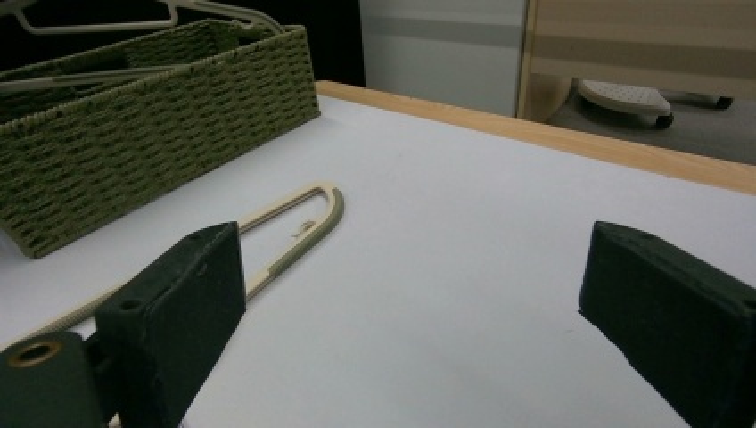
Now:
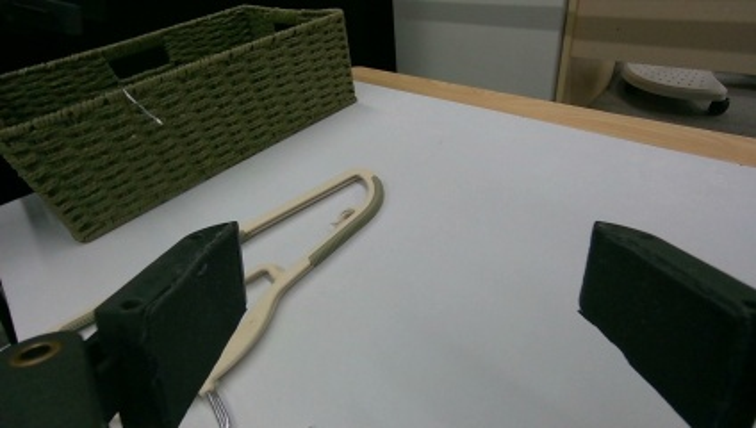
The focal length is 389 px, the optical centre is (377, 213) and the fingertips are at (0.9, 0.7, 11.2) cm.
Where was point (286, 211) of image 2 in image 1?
[247, 224]
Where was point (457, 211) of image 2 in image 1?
[415, 221]
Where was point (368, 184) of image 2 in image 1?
[329, 196]
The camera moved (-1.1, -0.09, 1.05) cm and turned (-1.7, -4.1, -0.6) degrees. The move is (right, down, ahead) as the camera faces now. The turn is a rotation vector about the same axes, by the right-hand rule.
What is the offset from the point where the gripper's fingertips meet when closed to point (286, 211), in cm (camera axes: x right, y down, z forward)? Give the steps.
In image 1: (247, 224)
Lens distortion: small
Corrected for the turn = (247, 224) rotated by (1.7, 4.1, 0.6) degrees = (277, 211)
Shift in x = 277 − 286 = -9 px, too small to triangulate
Depth by eye ≈ 36.1 cm
Right of the camera = (x − centre x) × depth / focal length = (286 − 377) × 36.1 / 389 = -8.4 cm
Down from the camera = (y − centre y) × depth / focal length = (211 − 213) × 36.1 / 389 = -0.2 cm
Offset = (right, down, depth) − fingertips = (-8.4, -0.2, 36.1) − (0.9, 0.7, 11.2) = (-9.3, -0.9, 24.9) cm
If I closed now, would that point be between the fingertips? no
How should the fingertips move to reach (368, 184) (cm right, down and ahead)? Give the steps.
In image 1: (329, 196)
Lens distortion: small
Corrected for the turn = (329, 196) rotated by (1.7, 4.1, 0.6) degrees = (357, 184)
Shift in x = 357 − 368 = -11 px
Pixels from centre = 357 − 377 = -20 px
Depth = (focal length × move right − pixels from centre × move ahead) / shift = (389 × (-1.1) − (-20) × 1.05) / (-11) = (-427.9 − (-21)) / (-11) = -406.9 / (-11) = 37.0 cm
Right of the camera = (x − centre x) × depth / focal length = (368 − 377) × 37.0 / 389 = -0.9 cm
Down from the camera = (y − centre y) × depth / focal length = (184 − 213) × 37.0 / 389 = -2.8 cm
Offset = (right, down, depth) − fingertips = (-0.9, -2.8, 37.0) − (0.9, 0.7, 11.2) = (-1.8, -3.5, 25.8) cm
If I closed now, would that point be between the fingertips? no
